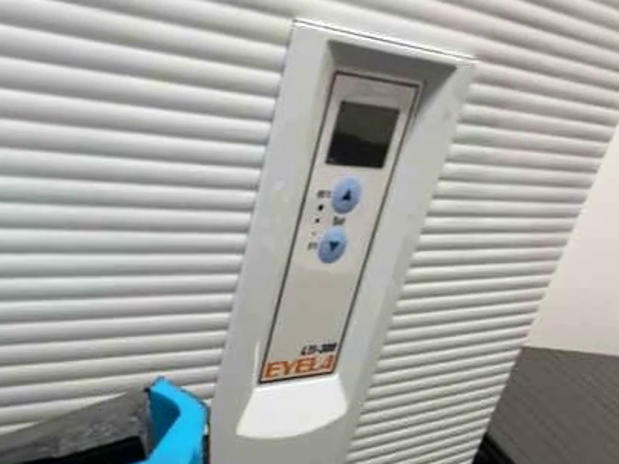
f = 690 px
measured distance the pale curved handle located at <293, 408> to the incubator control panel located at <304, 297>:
4.9 cm
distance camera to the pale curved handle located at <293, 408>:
27.6 cm
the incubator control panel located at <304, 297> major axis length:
11.3 cm
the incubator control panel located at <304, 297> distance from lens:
25.2 cm
